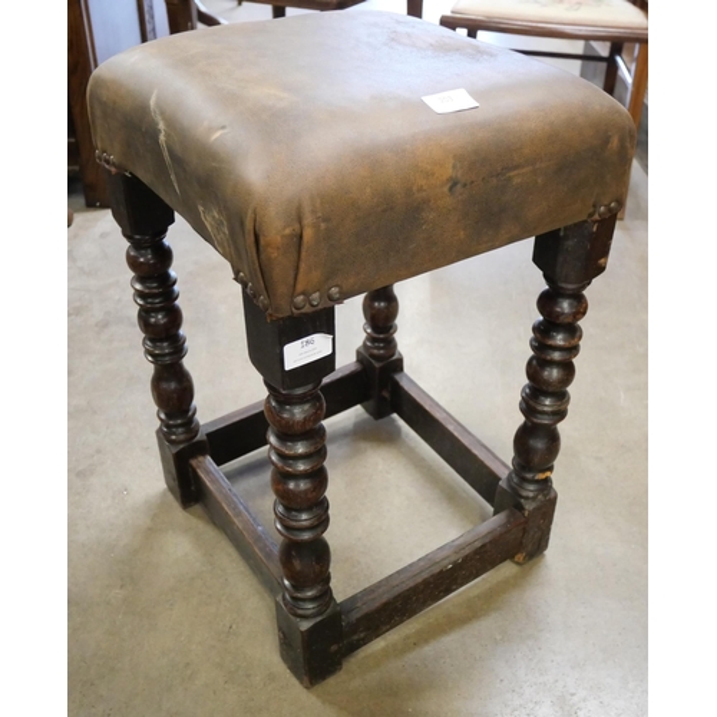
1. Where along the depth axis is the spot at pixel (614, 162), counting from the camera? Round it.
I'd estimate 99 centimetres.
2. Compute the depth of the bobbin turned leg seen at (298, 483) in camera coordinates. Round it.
102 centimetres or so.
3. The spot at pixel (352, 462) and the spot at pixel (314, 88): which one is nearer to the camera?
The spot at pixel (314, 88) is closer.
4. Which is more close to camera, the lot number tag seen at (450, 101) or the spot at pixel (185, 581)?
Should be the lot number tag seen at (450, 101).
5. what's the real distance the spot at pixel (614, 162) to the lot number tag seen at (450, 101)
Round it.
My estimate is 15 centimetres.
